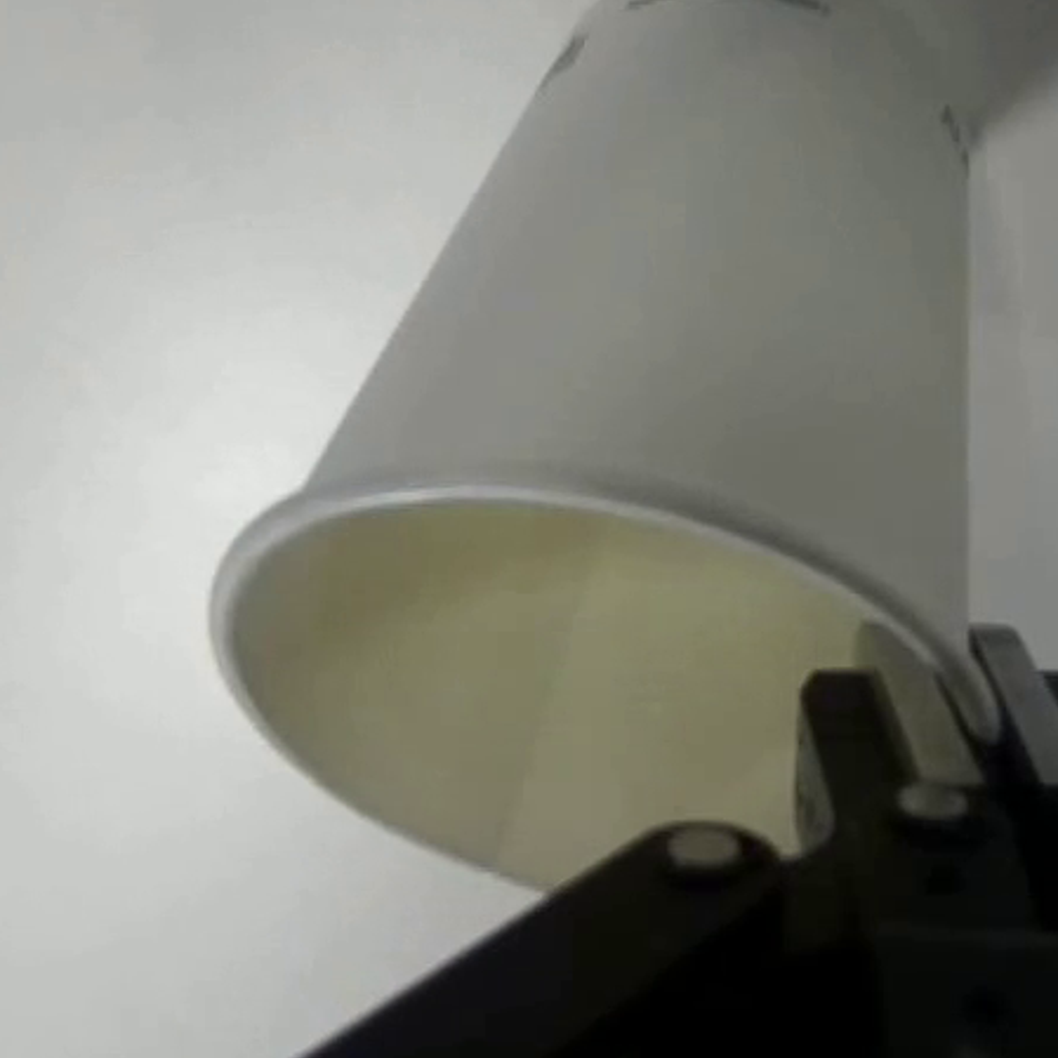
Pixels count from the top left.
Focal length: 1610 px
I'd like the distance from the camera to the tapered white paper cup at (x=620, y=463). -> 142 millimetres.
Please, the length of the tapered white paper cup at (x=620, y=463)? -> 112 millimetres.
